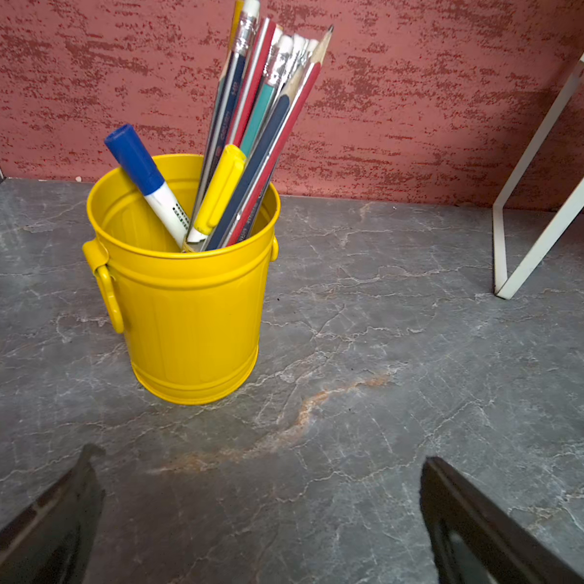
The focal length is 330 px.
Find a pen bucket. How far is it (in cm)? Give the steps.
Pixel: (182, 301)
Endpoints: (96, 280), (263, 298)
Size in pixels = √((263 − 96)² + (298 − 280)²) = 168 px
True size ≈ 8.3 cm
Depth = focal length × true size ÷ size in pixels = 330 × 8.3 ÷ 168 = 16.3 cm
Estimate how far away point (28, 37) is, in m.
0.328
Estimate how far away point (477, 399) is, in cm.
23.7
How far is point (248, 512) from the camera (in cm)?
17.4
